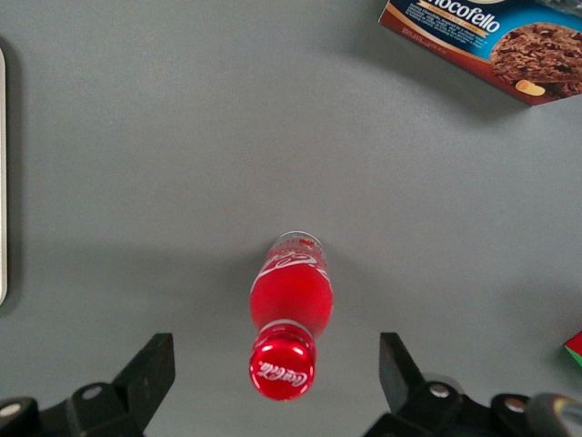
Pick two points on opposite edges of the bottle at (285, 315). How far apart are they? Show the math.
Physical span ≈ 4.5 cm
Endpoints: (251, 315), (330, 316)
Apparent span = sqrt((330 - 251)^2 + (316 - 315)^2) = 79 px
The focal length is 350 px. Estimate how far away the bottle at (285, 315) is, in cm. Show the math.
Distance = focal length * physical span / apparent span = 350 * 4.5 / 79 = 19.9 cm
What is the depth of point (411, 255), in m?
0.329
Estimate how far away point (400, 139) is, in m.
0.316
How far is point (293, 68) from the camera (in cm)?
30.8
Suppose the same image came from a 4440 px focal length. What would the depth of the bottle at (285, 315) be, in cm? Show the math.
Distance = focal length * physical span / apparent span = 4440 * 4.5 / 79 = 252.9 cm
